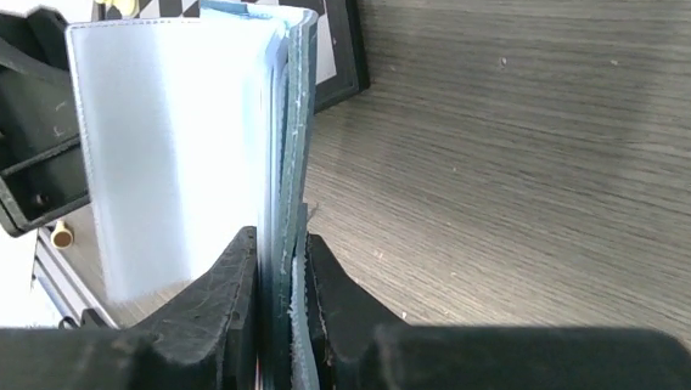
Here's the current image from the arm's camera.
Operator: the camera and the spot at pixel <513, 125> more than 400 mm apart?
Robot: No.
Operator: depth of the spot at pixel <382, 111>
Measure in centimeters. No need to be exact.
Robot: 28 cm.
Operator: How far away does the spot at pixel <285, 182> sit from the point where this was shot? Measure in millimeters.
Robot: 118 mm.
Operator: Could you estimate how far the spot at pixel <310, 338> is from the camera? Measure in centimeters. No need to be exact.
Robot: 8 cm.
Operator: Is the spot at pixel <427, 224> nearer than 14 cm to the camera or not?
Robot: No.
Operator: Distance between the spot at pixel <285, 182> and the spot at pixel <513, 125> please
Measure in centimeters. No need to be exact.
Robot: 15 cm.
